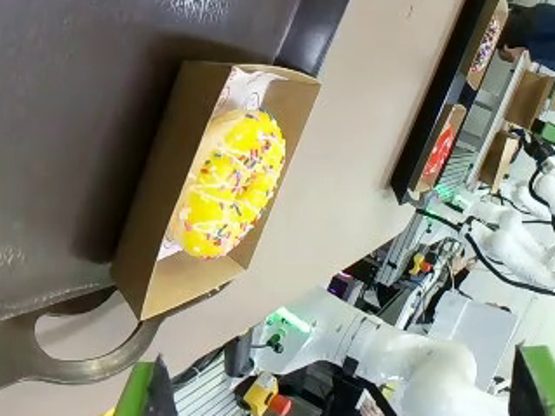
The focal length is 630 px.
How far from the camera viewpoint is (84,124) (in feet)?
0.922

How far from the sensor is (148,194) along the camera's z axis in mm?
325

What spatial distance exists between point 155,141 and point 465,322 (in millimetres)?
2653

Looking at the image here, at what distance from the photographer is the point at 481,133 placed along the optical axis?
2.435 metres

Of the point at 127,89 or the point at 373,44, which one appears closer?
the point at 127,89

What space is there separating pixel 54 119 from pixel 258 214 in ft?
0.587

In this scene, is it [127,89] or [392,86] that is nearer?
[127,89]

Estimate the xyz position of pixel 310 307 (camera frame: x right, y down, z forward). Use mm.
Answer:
(58, 182, 1148)

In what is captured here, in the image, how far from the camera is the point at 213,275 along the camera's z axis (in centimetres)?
41.2

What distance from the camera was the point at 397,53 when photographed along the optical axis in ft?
2.199

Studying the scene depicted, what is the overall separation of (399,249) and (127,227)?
233.5cm

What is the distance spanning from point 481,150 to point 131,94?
2.351m

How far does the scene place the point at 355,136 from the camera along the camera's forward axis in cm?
67.6

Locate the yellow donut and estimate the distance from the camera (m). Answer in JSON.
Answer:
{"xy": [232, 185], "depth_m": 0.366}

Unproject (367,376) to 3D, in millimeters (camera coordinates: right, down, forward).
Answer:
(161, 312, 1126)

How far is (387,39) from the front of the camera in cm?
62.1

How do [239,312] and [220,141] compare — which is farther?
[239,312]

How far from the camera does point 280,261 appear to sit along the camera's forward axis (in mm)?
631
